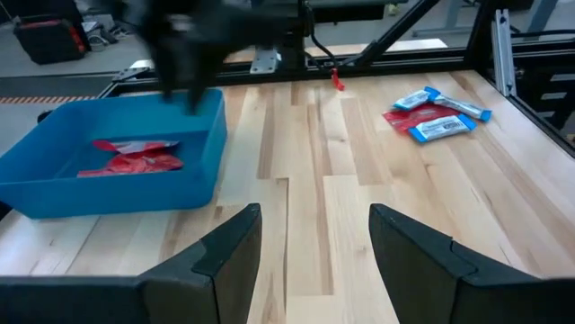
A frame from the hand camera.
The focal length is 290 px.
- What is the distance between the spot at pixel (393, 206) and the blue bin near (109, 194), measured point to point?
- approx. 32.1 cm
- For this image, determine the depth of the blue bin near (109, 194).
- approx. 32.4 cm
- Is the spot at pixel (67, 56) further away from the camera than the spot at pixel (20, 245)?
- yes
